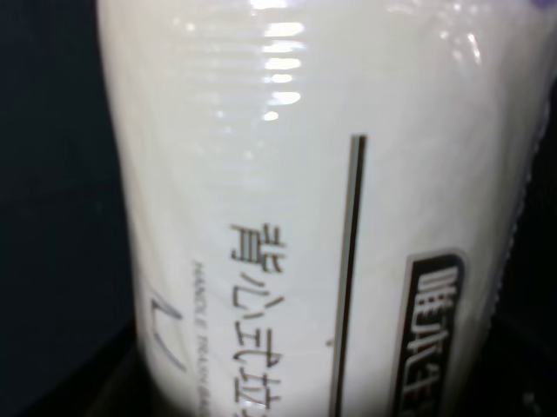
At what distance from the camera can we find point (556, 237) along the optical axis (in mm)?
290

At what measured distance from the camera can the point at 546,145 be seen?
282 mm

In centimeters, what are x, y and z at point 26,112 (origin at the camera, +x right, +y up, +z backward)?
(-14.1, 5.2, -29.9)

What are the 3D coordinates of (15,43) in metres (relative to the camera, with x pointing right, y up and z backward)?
(-0.144, 0.089, -0.293)

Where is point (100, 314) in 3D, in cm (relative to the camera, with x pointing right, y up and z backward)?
(-10.6, -6.5, -31.9)

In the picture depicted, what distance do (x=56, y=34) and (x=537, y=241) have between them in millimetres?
285

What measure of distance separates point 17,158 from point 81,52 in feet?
0.235

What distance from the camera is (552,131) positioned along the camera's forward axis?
0.280 metres

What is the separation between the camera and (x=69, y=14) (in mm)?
288

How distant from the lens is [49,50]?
0.957ft

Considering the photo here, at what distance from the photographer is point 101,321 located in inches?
12.60

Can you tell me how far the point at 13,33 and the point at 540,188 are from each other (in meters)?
0.298

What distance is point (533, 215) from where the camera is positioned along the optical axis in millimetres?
288

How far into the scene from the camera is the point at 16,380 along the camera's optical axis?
0.329 m

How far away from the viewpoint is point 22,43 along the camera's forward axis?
0.293 meters
